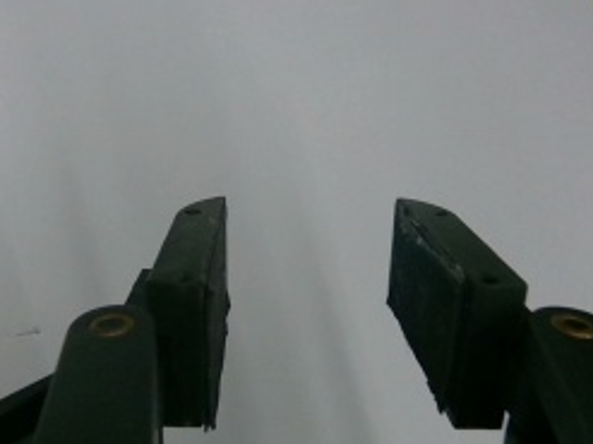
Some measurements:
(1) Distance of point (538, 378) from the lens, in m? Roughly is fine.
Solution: Roughly 0.07m.
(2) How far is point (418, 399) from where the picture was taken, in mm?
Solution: That's 209mm.
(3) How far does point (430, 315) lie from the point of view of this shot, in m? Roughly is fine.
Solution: Maybe 0.09m.
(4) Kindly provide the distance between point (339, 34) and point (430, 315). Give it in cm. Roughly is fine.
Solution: ~17cm
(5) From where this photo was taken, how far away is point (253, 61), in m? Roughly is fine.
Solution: Its depth is about 0.20m.
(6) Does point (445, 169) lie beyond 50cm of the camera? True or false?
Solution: False
